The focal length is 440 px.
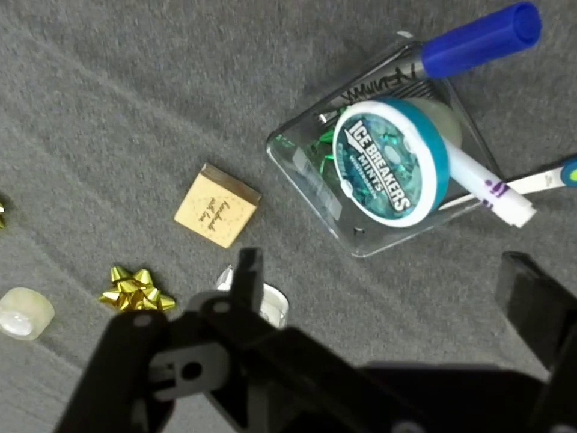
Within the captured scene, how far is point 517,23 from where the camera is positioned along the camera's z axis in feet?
0.473

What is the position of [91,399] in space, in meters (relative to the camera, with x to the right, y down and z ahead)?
(-0.037, 0.034, 0.083)

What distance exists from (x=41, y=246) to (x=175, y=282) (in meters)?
0.133

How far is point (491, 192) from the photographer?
0.203m

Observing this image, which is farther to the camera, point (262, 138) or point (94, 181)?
point (94, 181)

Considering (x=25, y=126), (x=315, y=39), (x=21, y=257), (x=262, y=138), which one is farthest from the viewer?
(x=21, y=257)

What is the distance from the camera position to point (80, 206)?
40.1 centimetres

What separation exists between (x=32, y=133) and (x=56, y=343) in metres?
0.279

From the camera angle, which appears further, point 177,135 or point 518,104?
point 177,135

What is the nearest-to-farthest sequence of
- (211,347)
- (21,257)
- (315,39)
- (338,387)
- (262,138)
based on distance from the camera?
1. (338,387)
2. (211,347)
3. (315,39)
4. (262,138)
5. (21,257)

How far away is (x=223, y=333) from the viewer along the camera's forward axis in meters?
0.105

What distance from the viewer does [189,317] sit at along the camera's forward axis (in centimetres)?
11.8

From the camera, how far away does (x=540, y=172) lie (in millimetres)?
307

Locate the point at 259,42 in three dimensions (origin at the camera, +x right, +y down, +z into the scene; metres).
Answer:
(-0.019, -0.116, 0.296)

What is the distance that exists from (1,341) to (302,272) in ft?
1.292

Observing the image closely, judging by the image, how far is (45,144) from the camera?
1.207ft

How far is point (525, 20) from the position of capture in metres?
0.145

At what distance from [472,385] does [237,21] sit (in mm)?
268

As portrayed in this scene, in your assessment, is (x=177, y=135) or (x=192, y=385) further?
(x=177, y=135)

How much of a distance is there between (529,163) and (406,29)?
0.433ft

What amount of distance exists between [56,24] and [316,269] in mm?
275

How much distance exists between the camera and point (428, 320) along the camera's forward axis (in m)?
0.417

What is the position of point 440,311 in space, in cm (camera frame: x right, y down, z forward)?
(14.2, 8.9, 40.8)
